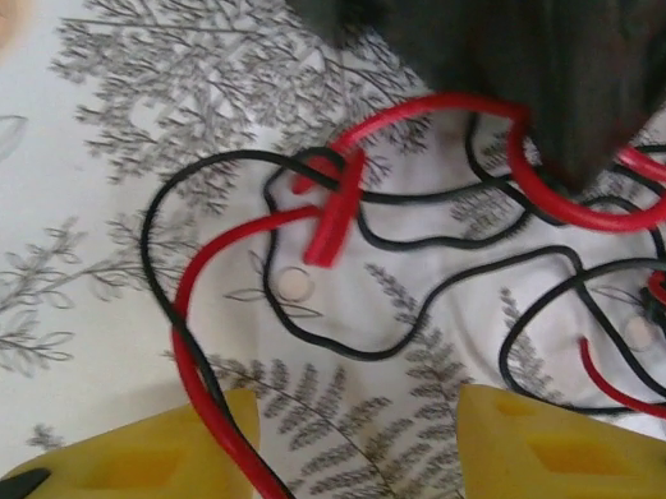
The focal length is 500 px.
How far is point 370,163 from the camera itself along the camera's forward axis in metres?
0.102

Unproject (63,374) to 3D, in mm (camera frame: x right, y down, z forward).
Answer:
(-52, 24, 98)

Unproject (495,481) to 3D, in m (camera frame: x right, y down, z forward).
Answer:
(0.023, 0.033, 0.072)

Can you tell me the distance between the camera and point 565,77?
2.24 inches

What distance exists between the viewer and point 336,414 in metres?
0.100

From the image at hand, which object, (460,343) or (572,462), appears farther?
(460,343)

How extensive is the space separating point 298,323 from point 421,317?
0.025 m

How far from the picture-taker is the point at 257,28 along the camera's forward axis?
0.336 feet

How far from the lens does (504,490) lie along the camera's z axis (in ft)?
0.223

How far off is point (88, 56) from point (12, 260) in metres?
0.044

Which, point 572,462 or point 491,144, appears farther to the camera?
point 491,144

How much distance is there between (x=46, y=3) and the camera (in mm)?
101

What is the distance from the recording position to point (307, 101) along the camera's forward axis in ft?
0.335

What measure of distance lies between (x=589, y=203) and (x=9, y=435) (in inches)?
4.91

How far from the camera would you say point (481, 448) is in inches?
3.10

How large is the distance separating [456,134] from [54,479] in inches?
3.55

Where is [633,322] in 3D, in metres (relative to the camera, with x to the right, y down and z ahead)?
(0.063, 0.015, 0.103)

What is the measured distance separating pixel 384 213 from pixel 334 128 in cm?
2.0

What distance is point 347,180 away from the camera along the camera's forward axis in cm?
9.5

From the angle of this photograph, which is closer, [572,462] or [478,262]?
[572,462]

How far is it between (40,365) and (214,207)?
1.78 inches
